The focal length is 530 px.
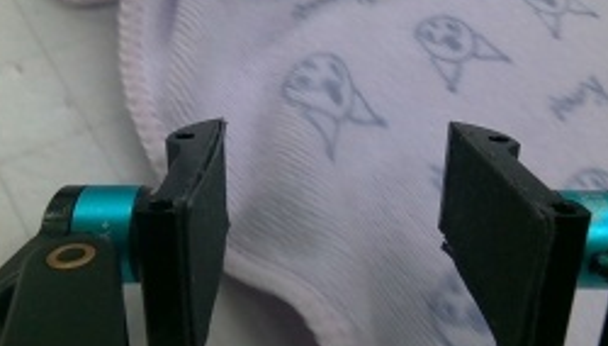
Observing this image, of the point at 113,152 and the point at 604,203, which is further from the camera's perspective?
the point at 113,152

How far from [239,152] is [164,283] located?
0.039 meters

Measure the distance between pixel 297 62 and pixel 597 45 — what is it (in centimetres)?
11.7

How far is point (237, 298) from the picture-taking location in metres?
0.095

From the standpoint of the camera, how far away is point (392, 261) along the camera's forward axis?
0.102m

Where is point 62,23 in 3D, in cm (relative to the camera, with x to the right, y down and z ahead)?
(-6.0, -3.7, 12.5)

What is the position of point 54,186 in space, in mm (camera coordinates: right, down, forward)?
(-51, 3, 106)

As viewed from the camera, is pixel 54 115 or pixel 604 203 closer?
pixel 604 203

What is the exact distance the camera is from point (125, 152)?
0.112 metres

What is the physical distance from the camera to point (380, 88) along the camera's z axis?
0.136m

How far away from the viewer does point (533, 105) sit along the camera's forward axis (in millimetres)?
158

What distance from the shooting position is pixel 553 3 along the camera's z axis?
0.615 ft

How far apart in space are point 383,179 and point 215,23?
5.3 cm

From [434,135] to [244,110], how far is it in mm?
49

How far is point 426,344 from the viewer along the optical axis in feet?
0.316

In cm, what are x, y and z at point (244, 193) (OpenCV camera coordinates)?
(-1.1, 0.4, 9.9)

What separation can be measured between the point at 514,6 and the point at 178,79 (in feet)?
0.425

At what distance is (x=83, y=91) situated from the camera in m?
0.118

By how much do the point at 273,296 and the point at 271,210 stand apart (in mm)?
15

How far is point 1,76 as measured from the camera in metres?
0.114

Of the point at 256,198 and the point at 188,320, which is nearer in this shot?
the point at 188,320
